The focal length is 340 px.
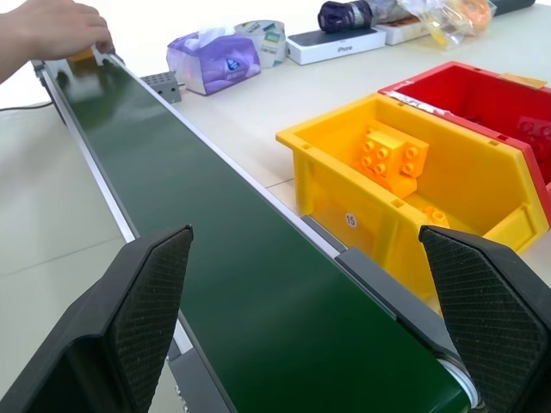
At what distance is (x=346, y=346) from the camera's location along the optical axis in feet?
0.453

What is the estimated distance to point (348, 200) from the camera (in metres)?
0.239

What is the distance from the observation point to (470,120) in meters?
0.357

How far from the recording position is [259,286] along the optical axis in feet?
0.543

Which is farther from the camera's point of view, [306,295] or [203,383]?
[306,295]

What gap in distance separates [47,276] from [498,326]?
317mm

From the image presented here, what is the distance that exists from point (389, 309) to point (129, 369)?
119mm

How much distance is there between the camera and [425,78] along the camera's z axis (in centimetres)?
34.2

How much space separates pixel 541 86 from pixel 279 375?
0.345 metres

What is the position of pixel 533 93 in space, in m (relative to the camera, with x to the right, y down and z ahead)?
(0.239, -0.106, 0.309)

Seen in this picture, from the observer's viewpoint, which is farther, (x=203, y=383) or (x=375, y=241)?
(x=375, y=241)

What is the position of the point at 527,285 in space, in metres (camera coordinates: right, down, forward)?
(0.049, 0.015, 0.065)

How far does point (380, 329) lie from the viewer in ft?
0.468

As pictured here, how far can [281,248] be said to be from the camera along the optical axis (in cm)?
18.4

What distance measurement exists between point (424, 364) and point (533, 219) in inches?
6.78

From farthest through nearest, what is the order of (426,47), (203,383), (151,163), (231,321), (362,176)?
(426,47), (151,163), (362,176), (231,321), (203,383)

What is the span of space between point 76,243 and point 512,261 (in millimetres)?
330

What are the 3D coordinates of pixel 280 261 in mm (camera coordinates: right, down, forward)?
(3, 28, 177)

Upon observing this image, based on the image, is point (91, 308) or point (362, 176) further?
point (362, 176)

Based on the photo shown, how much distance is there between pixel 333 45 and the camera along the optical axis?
59.4 cm

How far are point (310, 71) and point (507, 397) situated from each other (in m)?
0.568

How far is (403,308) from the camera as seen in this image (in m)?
0.148

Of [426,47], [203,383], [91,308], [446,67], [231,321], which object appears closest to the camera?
[91,308]
